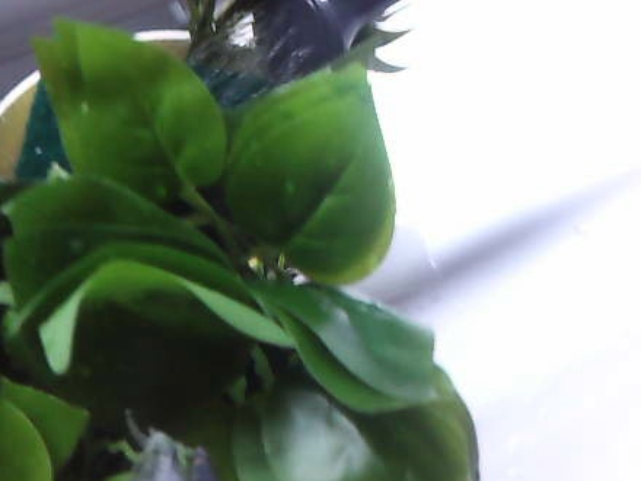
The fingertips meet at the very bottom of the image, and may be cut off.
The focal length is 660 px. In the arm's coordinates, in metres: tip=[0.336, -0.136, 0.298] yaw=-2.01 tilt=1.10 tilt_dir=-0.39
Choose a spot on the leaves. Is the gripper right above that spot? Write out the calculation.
Leaves: at (206, 270)
Spot straight below the gripper: below the picture
Offset right in the picture ~ -0.002 m
Offset up in the picture ~ 0.047 m
Picture right, in the arm's axes = (cos(yaw), sin(yaw)) = (cos(-2.01), sin(-2.01)) = (-0.425, -0.905)
Picture up, in the arm's axes = (-sin(yaw), cos(yaw)) = (0.905, -0.425)
Move = offset right * picture right + offset up * picture up = -0.002 * (-0.425, -0.905) + 0.047 * (0.905, -0.425) = (0.043, -0.018) m
Goal = tip + move = (0.336, -0.136) + (0.043, -0.018) = (0.379, -0.154) m
Length of the move = sqrt(0.043**2 + (-0.018)**2) = 0.047 m
Lined up (within 0.02 m)? 0.047 >= 0.02, so no
